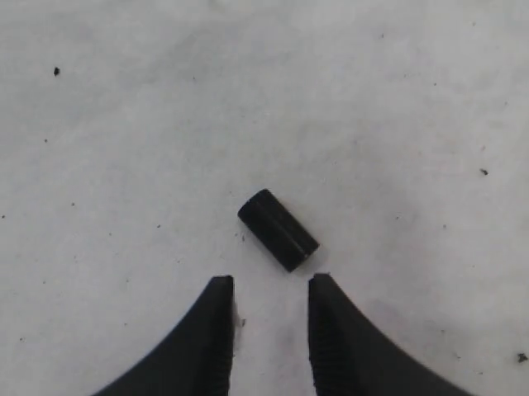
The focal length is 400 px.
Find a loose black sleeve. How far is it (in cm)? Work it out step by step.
Pixel: (278, 230)
Endpoints: (250, 199), (305, 259)
Size in the image = √((305 − 250)² + (259 − 199)²) = 81 px
True size ≈ 3.3 cm
Depth = focal length × true size / size in the image = 400 × 3.3 / 81 = 16.3 cm
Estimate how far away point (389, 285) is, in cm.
17.3
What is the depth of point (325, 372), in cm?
9.2
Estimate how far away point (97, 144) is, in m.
0.19
